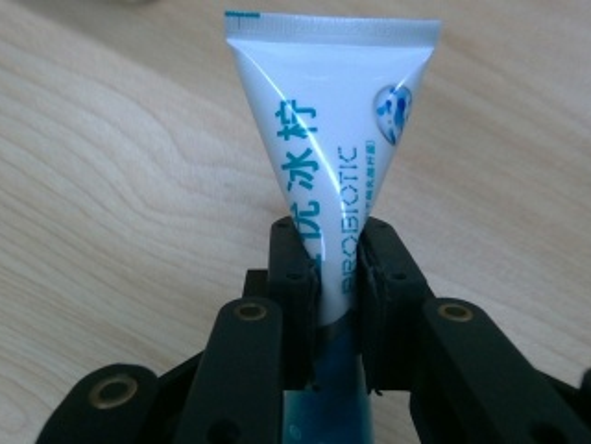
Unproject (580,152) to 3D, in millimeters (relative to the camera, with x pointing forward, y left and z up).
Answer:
(175, -124, 30)

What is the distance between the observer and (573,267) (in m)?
0.166

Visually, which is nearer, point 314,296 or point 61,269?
point 314,296

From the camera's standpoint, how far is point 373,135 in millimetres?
77

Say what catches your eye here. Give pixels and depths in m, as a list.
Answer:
- white toothpaste tube [337, 119]: 0.076 m

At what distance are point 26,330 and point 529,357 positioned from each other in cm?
19.8

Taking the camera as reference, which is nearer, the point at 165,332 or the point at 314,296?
the point at 314,296

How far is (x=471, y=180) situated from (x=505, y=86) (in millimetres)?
48

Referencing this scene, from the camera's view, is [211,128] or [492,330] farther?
[211,128]

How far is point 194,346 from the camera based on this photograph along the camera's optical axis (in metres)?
0.156

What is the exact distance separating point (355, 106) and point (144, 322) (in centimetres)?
12.3

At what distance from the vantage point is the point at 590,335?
16.1 cm

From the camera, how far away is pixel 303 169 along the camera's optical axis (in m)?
0.079

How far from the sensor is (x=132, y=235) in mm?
163

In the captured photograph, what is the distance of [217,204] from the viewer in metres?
0.167

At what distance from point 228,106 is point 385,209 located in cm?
8.1

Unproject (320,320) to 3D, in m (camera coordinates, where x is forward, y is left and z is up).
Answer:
(0.089, -0.005, -0.022)

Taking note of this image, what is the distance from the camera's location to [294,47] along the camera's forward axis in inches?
2.94
